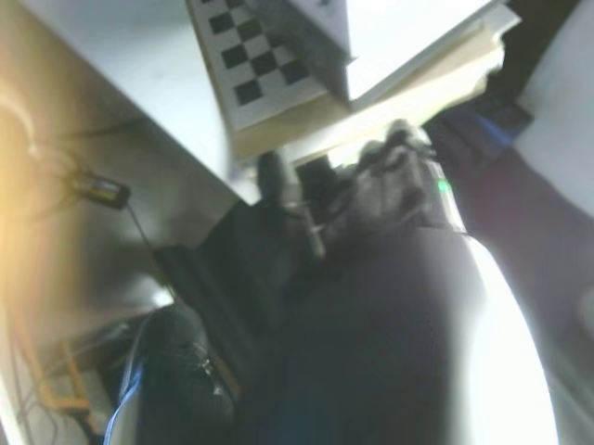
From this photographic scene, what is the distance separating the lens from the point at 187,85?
1.317 ft

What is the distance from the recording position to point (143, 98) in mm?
381

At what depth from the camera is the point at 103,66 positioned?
1.067ft
